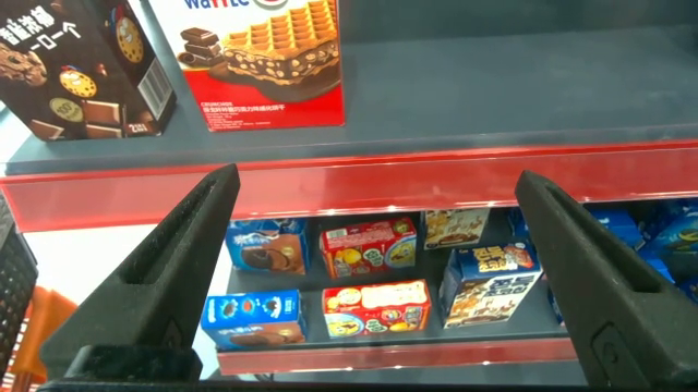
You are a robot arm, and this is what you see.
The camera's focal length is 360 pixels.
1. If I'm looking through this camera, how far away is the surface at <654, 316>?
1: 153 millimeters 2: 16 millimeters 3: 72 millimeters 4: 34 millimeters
3
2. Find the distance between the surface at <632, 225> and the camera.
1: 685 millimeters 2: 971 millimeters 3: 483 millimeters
3
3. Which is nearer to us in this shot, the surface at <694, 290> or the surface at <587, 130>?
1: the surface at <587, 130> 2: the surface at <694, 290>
1
